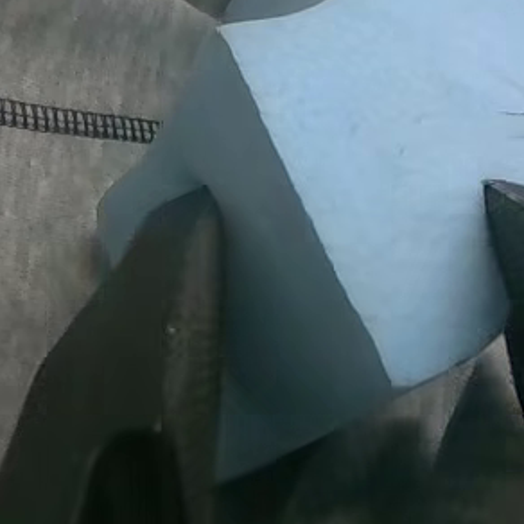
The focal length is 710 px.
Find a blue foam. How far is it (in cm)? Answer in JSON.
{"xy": [345, 124], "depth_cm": 9.0}
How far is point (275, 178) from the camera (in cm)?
8.4
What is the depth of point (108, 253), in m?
0.11
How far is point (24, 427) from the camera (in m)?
0.06
